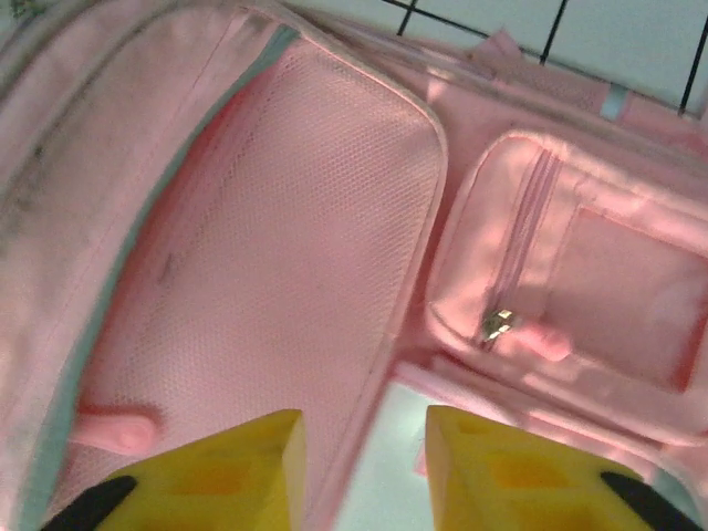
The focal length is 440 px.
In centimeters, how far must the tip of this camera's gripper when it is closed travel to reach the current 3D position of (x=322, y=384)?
9.1

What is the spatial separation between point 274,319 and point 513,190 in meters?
0.128

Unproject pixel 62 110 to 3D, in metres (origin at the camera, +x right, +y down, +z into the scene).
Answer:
(-0.107, -0.059, 0.159)

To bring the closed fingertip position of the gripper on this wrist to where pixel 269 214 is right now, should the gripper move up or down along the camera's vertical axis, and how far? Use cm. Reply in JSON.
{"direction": "up", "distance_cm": 5.8}

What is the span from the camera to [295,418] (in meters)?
0.089

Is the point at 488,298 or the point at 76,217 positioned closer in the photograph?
the point at 76,217

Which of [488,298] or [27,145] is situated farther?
[488,298]

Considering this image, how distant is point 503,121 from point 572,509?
200 millimetres

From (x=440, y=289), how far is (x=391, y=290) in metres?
0.023

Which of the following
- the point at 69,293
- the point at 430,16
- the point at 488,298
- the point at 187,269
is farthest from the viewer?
the point at 430,16

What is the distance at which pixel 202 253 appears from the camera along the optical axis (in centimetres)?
17.8

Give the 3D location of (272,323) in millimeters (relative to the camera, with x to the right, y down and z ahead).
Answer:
(-33, 22, 180)

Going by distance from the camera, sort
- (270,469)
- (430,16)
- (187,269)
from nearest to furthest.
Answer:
(270,469) < (187,269) < (430,16)

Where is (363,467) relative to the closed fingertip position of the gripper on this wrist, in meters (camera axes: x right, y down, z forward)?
(0.002, 0.051, 0.096)

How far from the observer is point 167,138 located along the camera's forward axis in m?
0.169

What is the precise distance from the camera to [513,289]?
0.204 meters

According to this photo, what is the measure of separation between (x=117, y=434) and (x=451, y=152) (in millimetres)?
185

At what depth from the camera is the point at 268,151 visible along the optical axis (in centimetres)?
19.1

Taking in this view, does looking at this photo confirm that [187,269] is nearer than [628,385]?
Yes

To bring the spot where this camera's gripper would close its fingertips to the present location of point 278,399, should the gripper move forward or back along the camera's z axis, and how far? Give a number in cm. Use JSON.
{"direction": "forward", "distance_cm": 8.2}

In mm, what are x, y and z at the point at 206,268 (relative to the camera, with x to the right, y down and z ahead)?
(-60, -1, 177)

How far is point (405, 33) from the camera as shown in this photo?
305 mm

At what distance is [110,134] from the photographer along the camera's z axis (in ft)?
0.534

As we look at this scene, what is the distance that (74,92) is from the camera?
161mm

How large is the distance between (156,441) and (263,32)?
164 mm

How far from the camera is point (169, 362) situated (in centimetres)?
16.8

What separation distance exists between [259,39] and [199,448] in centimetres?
16.2
